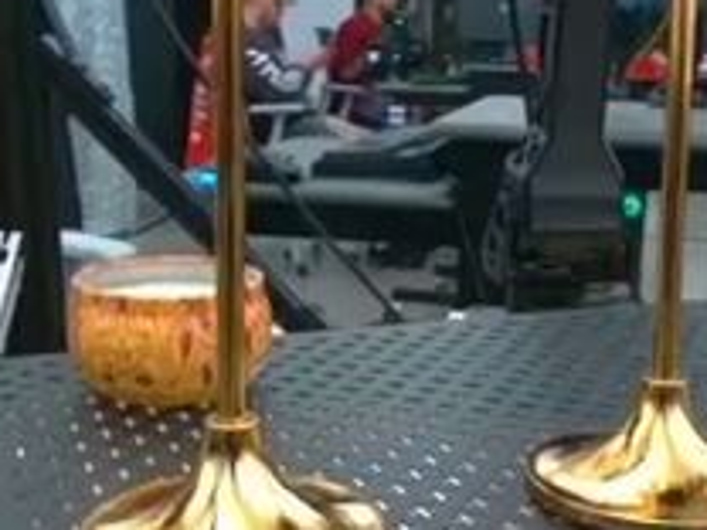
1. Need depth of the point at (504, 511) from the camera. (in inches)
10.5 inches
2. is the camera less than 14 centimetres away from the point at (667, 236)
No
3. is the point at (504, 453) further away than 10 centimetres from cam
Yes
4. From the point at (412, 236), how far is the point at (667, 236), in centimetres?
101.7 centimetres
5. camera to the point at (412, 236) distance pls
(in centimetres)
128.6 centimetres
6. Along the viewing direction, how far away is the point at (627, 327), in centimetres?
44.4 centimetres
